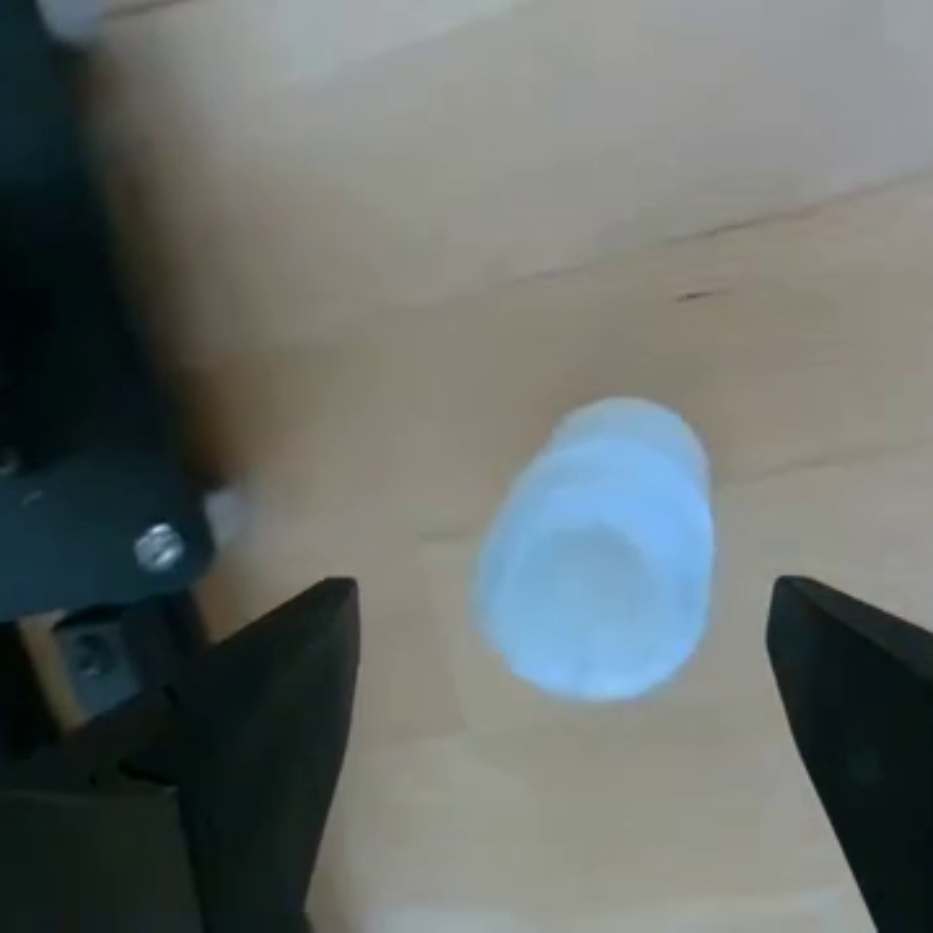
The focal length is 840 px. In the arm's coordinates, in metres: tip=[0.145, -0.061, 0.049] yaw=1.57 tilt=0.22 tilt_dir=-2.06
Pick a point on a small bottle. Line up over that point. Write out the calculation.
Small bottle: pixel (599, 553)
Where the gripper would land: (557, 610)
Offset right in the picture ≈ 0.005 m
Offset up in the picture ≈ 0.007 m
Picture right, in the arm's axes = (cos(yaw), sin(yaw)) = (cos(1.57), sin(1.57)) = (0.001, 1.000)
Picture up, in the arm's axes = (-sin(yaw), cos(yaw)) = (-1.000, 0.001)
Move = offset right · picture right + offset up · picture up = 0.005 · (0.001, 1.000) + 0.007 · (-1.000, 0.001) = (-0.007, 0.005) m
New position = tip + move = (0.145, -0.061) + (-0.007, 0.005) = (0.138, -0.056) m
Length of the move = √((-0.007)² + 0.005²) = 0.009 m
Lined up already (within 0.02 m)? 0.009 < 0.02, so yes
